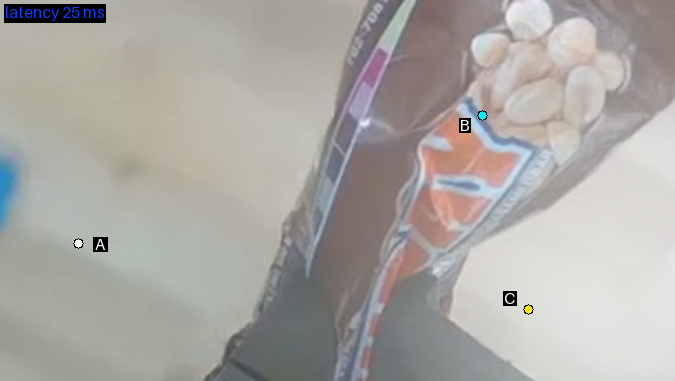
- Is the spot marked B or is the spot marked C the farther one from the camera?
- My answer is the spot marked C.
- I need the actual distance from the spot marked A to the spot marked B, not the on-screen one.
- About 227 mm.
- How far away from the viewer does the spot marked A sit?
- Roughly 276 mm from the viewpoint.
